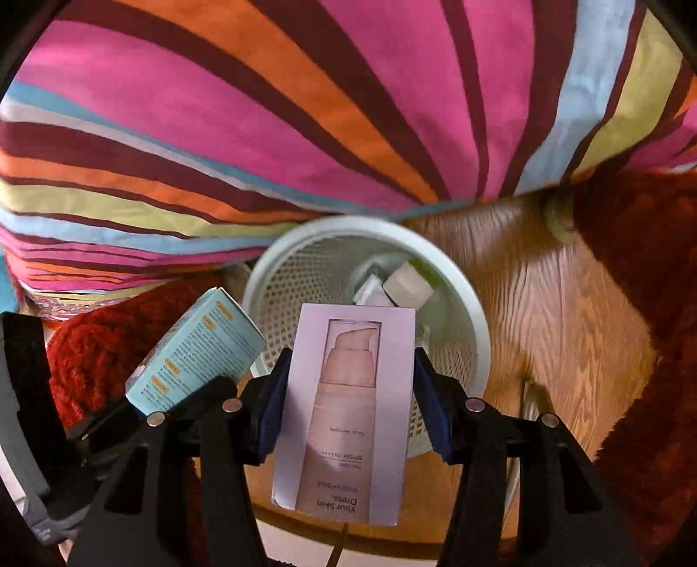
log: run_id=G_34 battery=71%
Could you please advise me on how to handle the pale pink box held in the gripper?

Hold it gently by its sides with just enough force to keep it from slipping, so the box isn't crushed.

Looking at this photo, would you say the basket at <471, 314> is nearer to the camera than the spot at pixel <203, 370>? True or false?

False.

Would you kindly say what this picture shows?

A black gripper is holding a pale pink box with a picture of a bottle on it, above a round white basket.

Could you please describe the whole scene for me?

The view looks down on a round white basket with a few small items inside, standing on a wood-grained surface. A brightly striped fabric fills the top of the view, and there is fluffy dark red material on both sides. A black gripper holds a pale pink box over the basket, and a light blue box is off to the left.

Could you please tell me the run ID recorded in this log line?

The run ID is G_34.

